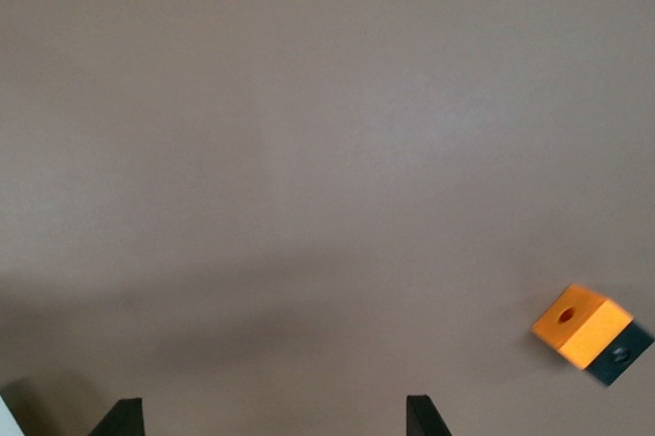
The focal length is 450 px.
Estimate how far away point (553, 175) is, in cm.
50.2
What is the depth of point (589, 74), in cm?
48.3
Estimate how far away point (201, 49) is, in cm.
52.0
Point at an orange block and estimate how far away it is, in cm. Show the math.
Location: (583, 321)
Endpoints: (557, 349), (606, 297)
Size in pixels = √((606 − 557)² + (349 − 297)²) = 71 px
Real size ≈ 7.1 cm
Distance = focal length × real size ÷ size in pixels = 450 × 7.1 ÷ 71 = 45.0 cm
